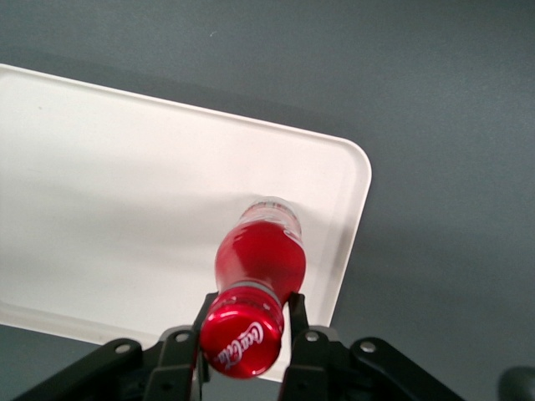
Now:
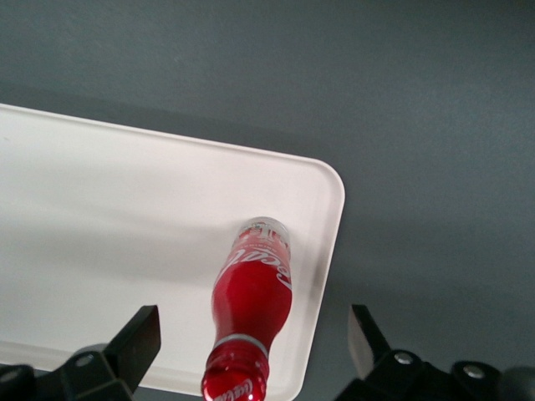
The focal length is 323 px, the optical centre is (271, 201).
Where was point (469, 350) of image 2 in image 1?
[483, 335]
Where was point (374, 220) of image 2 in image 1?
[397, 202]
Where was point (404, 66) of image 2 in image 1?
[435, 50]
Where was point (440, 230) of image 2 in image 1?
[461, 215]
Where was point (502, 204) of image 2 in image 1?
[525, 191]
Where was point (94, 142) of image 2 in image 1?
[126, 114]
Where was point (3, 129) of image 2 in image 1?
[38, 98]
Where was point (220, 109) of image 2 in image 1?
[252, 85]
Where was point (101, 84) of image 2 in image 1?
[136, 57]
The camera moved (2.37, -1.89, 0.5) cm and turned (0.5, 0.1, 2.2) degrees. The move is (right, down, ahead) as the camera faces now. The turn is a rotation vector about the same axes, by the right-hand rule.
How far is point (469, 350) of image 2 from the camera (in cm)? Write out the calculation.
In image 1: (483, 335)
Lens distortion: small
With the camera's turn undone = (483, 335) rotated by (-0.5, -0.1, -2.2) degrees = (488, 330)
Shift in y = 330 - 350 = -20 px
Pixels from centre = 330 - 201 = 129 px
Depth = (focal length × move down - pixels from centre × move ahead) / shift = (323 × (-1.89) - 129 × 0.5) / (-20) = (-610.47 - 64.5) / (-20) = -674.97 / (-20) = 33.7 cm
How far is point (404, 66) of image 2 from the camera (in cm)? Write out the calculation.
In image 1: (435, 50)
Lens distortion: small
With the camera's turn undone = (435, 50) rotated by (-0.5, -0.1, -2.2) degrees = (428, 47)
Shift in x = 428 - 404 = 24 px
Pixels from centre = 428 - 271 = 157 px
Depth = (focal length × move right - pixels from centre × move ahead) / shift = (323 × 2.37 - 157 × 0.5) / 24 = (765.51 - 78.5) / 24 = 687.01 / 24 = 28.6 cm
